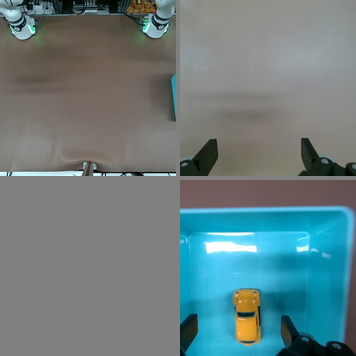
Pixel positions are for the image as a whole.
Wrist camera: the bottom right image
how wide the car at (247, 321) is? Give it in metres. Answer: The width across the car at (247, 321) works out to 0.04 m.
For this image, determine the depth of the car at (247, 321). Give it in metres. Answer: The depth of the car at (247, 321) is 0.24 m.
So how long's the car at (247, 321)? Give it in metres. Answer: The longest side of the car at (247, 321) is approximately 0.10 m.
